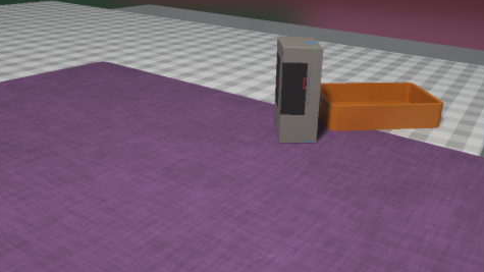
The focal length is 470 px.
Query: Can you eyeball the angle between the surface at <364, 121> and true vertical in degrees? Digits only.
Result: 0
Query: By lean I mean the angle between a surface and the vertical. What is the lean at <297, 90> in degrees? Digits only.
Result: 0
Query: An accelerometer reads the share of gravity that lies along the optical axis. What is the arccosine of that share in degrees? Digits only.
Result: 67
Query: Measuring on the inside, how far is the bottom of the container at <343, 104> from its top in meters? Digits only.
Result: 0.02
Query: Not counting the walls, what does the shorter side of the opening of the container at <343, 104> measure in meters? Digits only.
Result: 0.07
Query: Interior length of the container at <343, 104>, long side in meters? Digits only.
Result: 0.11
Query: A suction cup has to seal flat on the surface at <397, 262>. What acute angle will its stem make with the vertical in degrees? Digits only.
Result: 0
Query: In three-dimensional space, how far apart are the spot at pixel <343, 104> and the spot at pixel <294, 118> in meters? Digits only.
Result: 0.12
